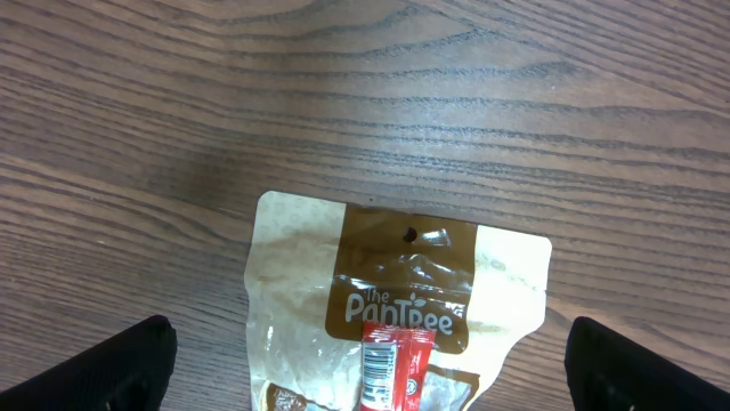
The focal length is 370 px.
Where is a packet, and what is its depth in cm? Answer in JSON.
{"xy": [354, 266], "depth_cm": 18.2}
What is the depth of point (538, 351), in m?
0.22
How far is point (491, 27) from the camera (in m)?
0.18
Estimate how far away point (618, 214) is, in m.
0.20
